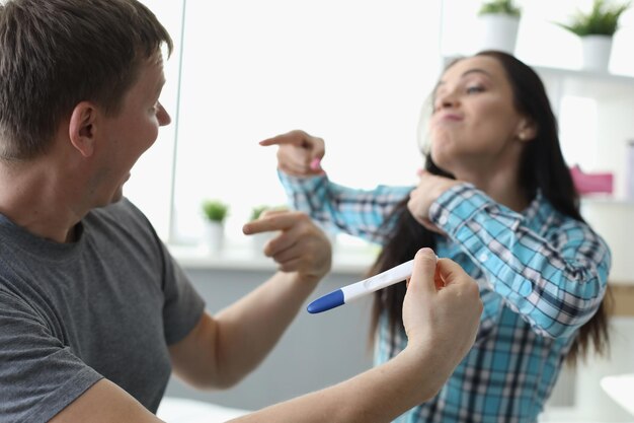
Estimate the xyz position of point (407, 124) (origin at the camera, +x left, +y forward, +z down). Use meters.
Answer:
(-0.34, 3.10, -0.33)

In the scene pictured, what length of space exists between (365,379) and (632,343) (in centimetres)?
187

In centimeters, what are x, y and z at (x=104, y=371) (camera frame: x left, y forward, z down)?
(29, 111, 22)

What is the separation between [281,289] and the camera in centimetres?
140

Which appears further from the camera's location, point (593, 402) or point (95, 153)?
point (593, 402)

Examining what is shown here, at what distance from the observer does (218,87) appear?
2914 millimetres

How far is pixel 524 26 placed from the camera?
306cm

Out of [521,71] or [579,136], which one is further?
[579,136]

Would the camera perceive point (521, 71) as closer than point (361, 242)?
Yes

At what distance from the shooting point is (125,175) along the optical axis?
1080 millimetres

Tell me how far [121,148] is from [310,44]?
2019mm

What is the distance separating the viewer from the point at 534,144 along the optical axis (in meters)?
1.53

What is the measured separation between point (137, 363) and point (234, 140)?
72.8 inches

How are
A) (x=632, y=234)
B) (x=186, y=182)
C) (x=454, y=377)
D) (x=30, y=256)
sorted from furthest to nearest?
1. (x=186, y=182)
2. (x=632, y=234)
3. (x=454, y=377)
4. (x=30, y=256)

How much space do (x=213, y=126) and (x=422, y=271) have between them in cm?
213

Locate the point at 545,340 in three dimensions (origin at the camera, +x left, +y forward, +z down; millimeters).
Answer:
(-382, 1366, 215)

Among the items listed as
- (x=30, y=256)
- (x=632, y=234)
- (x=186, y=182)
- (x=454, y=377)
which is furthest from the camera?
(x=186, y=182)

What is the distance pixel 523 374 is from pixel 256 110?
5.89 ft

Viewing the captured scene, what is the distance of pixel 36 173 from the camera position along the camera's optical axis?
1.01 m

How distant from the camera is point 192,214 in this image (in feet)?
9.77

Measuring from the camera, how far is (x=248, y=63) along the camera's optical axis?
2.94m

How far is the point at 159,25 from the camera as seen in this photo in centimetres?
106

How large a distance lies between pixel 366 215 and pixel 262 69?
1.44 metres
